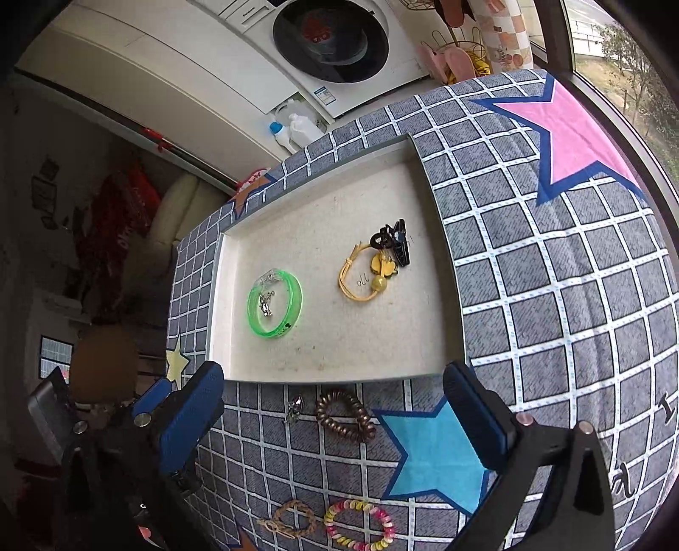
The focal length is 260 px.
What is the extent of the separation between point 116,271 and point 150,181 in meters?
0.953

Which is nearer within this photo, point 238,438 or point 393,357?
point 393,357

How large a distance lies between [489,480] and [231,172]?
134.2 centimetres

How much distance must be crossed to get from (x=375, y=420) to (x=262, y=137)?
1284 millimetres

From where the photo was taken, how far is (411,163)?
236mm

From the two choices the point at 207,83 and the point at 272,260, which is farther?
the point at 207,83

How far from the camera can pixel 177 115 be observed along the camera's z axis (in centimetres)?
75.5

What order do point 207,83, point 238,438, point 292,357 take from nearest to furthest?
point 292,357, point 238,438, point 207,83

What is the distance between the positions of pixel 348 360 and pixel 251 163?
3.872 feet

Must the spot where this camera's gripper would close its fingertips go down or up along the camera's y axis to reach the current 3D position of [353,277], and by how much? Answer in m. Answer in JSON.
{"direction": "up", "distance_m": 0.048}

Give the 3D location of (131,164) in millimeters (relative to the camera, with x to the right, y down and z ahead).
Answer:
(-1180, -740, 1063)

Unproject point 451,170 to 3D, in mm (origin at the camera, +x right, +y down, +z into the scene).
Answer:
(114, -114, 212)

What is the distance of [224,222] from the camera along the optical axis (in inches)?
17.07

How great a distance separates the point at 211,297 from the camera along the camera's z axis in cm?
32.9

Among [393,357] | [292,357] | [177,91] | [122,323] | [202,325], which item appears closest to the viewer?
[393,357]

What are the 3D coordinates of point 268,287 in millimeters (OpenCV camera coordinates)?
(-75, -3, 303)

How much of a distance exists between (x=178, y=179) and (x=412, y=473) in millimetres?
1484

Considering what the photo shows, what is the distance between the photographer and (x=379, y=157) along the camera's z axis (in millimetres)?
239

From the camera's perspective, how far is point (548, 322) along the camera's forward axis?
137 millimetres

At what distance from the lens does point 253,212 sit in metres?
0.325

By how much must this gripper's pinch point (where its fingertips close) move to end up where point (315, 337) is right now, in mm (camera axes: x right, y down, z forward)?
(-17, 10, 120)

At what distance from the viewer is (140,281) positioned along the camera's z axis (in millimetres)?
1302

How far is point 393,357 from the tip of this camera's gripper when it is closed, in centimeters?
8.8

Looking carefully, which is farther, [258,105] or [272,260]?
[258,105]

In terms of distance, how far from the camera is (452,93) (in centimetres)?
22.4

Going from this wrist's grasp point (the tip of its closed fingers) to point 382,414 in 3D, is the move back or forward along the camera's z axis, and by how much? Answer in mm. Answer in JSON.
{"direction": "forward", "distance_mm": 65}

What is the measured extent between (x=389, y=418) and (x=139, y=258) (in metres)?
1.529
